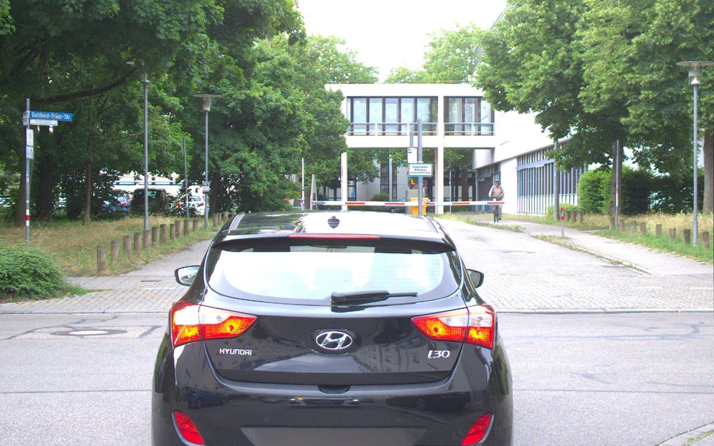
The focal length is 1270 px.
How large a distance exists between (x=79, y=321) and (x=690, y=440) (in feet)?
32.6

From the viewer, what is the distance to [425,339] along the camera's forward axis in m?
5.82

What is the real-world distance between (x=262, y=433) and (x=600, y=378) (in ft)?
19.4

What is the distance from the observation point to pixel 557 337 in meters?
14.3

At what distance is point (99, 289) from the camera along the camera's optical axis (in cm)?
2067

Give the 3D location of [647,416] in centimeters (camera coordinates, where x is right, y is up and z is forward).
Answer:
(214, -143, 930)

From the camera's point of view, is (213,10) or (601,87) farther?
(601,87)

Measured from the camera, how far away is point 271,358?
18.7 feet

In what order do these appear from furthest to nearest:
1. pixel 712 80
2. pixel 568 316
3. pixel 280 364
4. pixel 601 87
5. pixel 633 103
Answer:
1. pixel 633 103
2. pixel 601 87
3. pixel 712 80
4. pixel 568 316
5. pixel 280 364

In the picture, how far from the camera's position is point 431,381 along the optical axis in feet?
18.8

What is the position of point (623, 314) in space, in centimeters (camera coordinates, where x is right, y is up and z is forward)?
(375, -134, 1780)

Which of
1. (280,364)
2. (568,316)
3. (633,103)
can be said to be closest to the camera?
(280,364)

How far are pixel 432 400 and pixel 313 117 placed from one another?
155 ft

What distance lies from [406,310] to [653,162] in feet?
149

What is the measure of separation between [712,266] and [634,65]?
13.4 m

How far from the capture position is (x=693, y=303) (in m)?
18.9

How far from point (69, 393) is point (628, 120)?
35.0 m

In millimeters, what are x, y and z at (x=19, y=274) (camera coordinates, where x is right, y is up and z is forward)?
(-5011, -824, 19028)

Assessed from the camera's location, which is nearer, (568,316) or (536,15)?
(568,316)

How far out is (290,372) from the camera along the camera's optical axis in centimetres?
572

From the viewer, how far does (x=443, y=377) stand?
573cm

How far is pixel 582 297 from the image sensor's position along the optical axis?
770 inches

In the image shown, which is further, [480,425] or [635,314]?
[635,314]
